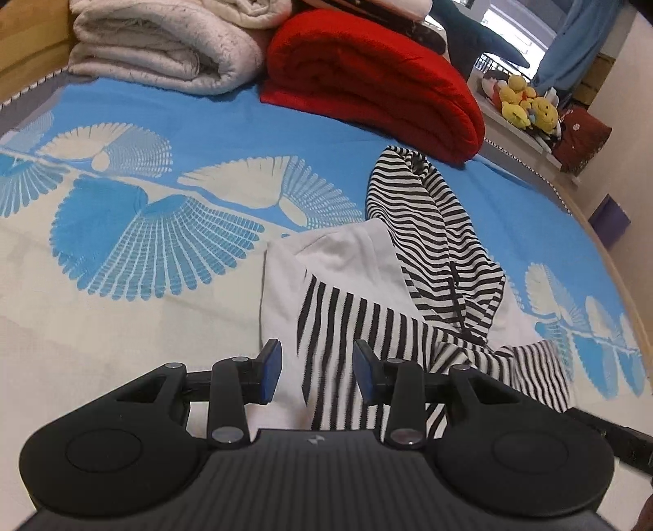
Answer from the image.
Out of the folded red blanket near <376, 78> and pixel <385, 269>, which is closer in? Pixel <385, 269>.
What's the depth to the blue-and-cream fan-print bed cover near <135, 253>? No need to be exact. 11 inches.
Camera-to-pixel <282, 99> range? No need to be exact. 24 inches.
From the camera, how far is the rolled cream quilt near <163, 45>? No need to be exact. 19 inches.
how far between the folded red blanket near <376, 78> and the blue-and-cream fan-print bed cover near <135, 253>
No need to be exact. 23 inches.
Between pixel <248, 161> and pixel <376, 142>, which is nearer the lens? Pixel <248, 161>.
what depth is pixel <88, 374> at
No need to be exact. 8 inches.
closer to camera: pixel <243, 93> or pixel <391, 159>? Pixel <391, 159>.
